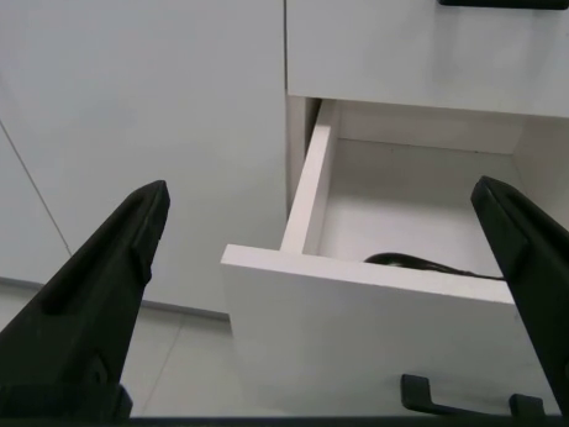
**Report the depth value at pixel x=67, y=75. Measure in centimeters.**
46.6cm

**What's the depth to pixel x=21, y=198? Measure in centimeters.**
60.7cm

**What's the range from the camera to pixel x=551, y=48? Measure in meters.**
0.358m

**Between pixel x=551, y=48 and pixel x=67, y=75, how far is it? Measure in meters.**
0.501m

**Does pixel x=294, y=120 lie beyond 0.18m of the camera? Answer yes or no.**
yes

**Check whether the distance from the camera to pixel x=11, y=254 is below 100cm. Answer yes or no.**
yes

